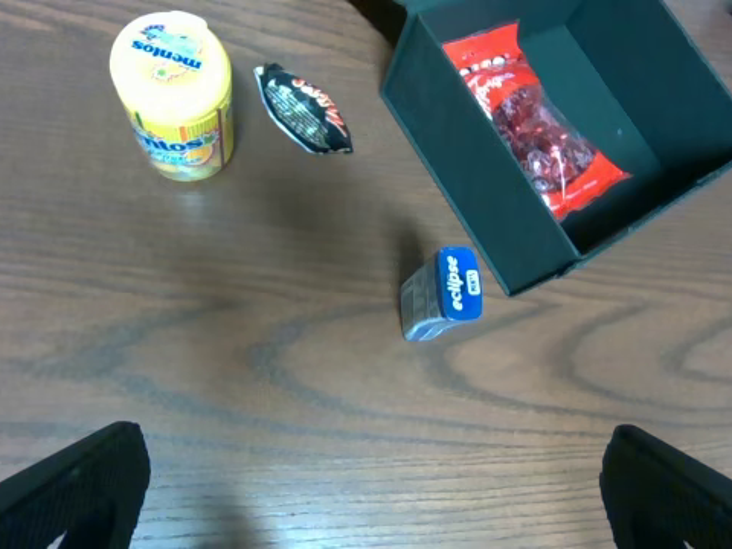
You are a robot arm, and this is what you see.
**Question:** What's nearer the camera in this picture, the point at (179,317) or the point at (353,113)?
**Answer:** point at (179,317)

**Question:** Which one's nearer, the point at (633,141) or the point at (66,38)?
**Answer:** point at (66,38)

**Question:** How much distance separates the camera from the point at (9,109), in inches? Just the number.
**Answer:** 12.0

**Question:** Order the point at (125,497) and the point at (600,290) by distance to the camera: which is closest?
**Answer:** point at (125,497)

